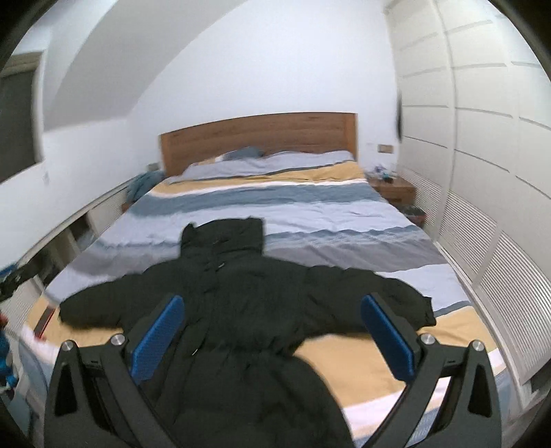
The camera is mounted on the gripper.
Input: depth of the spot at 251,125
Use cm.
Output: roughly 167.9 cm
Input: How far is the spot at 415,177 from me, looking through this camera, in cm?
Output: roughly 148.6 cm
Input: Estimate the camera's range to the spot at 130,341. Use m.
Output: roughly 0.061 m
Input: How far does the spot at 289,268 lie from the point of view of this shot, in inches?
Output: roughly 22.8 in
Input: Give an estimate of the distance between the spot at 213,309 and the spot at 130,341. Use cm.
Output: roughly 46.0 cm
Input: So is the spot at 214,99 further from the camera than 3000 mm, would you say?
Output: no
